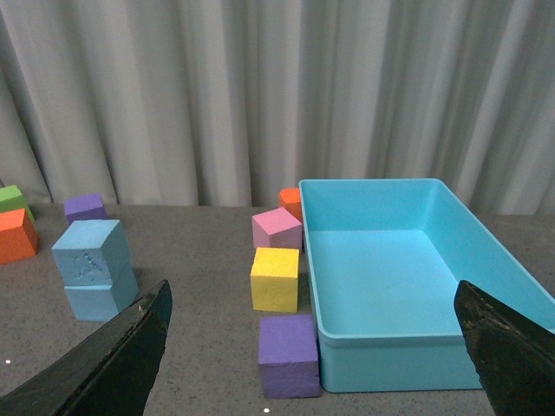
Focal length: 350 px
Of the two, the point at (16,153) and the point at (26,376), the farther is the point at (16,153).
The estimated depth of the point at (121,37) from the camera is 55 centimetres.
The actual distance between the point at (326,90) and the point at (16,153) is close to 61 centimetres.
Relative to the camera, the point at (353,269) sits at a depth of 53 centimetres.
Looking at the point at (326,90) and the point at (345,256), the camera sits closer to the point at (345,256).
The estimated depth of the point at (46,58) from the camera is 56 centimetres.
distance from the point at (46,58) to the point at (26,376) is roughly 48 centimetres
